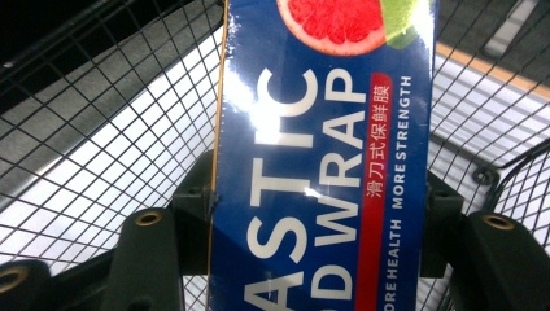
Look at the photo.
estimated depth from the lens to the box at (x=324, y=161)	6.0 cm.
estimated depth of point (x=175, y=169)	24.2 cm.
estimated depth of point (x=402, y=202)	6.0 cm.
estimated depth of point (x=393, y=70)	5.8 cm.
